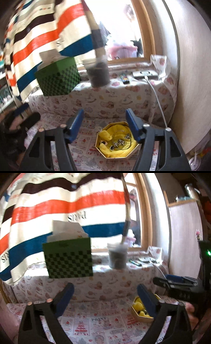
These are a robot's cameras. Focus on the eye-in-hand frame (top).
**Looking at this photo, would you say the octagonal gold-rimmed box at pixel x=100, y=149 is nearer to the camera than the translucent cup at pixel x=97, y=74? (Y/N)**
Y

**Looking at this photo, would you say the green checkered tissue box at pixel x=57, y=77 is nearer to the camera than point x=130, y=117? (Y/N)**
N

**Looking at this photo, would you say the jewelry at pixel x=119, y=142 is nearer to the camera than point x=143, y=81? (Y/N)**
Y

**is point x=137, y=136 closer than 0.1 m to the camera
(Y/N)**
Y

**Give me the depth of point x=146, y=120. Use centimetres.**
around 29.1 cm

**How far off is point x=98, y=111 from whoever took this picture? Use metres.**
around 0.321 m

